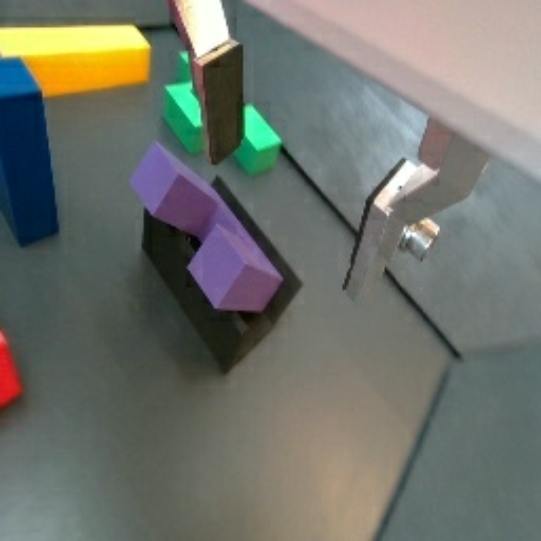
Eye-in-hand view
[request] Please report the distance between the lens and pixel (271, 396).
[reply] About 27.6 cm.
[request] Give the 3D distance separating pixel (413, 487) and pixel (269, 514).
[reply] That's roughly 12.2 cm.
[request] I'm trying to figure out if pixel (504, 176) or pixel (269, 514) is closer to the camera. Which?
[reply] Pixel (269, 514) is nearer the lens.
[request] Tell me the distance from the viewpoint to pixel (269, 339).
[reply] I'd say 30.4 cm.
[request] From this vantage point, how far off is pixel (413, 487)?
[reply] About 26.5 cm.
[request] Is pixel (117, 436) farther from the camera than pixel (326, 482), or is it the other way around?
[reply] Pixel (326, 482) sits farther back.
